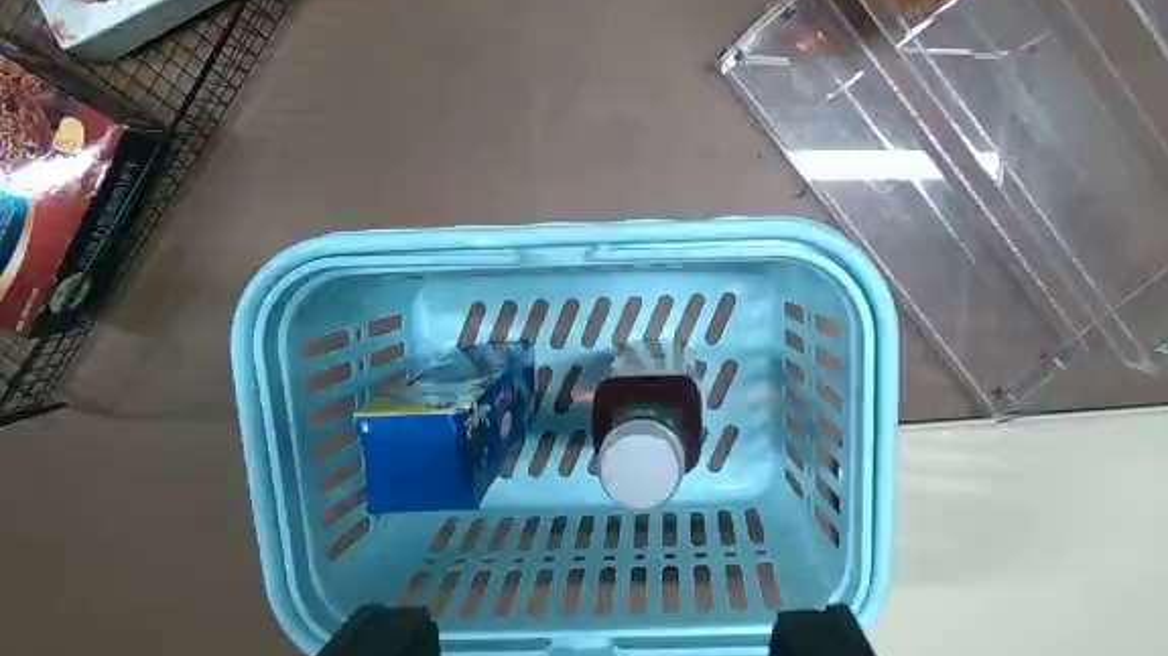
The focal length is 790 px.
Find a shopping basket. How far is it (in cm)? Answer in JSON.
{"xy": [588, 652], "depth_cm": 41.5}
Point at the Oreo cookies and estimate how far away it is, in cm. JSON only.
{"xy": [431, 449], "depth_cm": 38.4}
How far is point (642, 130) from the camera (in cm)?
52.7
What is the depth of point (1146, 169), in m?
0.525
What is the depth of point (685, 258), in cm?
37.3
